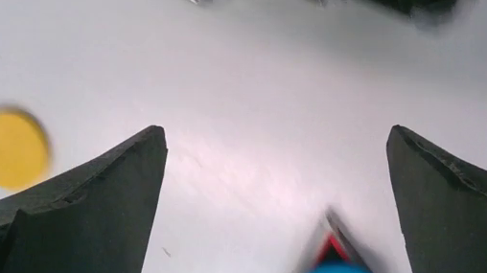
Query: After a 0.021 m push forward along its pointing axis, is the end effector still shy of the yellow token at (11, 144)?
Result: Yes
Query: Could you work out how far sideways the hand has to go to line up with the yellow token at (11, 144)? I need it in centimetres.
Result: 16 left
